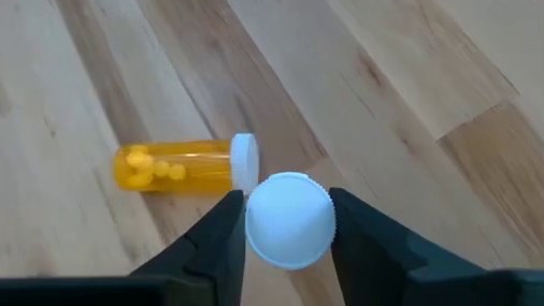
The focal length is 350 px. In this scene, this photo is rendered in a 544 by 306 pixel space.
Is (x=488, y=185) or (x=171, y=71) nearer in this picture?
(x=488, y=185)

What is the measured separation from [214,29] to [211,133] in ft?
0.196

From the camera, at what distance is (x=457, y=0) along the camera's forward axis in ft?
0.580

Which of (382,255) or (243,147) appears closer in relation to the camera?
(382,255)

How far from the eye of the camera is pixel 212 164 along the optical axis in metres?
0.155

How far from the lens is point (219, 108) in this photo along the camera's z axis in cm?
17.6

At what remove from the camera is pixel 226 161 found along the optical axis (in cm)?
15.4

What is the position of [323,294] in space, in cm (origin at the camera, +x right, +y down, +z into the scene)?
(2.2, 6.0, 15.1)

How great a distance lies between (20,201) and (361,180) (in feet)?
0.568

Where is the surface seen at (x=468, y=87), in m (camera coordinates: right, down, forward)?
(0.092, -0.031, 0.166)

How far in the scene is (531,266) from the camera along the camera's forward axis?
146 millimetres

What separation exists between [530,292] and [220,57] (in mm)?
169

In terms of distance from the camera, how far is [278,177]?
100mm

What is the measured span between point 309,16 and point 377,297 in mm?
151

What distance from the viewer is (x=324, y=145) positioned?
6.54 inches

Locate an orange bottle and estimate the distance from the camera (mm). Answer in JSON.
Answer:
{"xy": [179, 163], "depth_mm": 156}

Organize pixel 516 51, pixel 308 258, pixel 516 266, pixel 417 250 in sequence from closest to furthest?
pixel 417 250
pixel 308 258
pixel 516 266
pixel 516 51

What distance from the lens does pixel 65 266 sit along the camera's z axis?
0.541ft
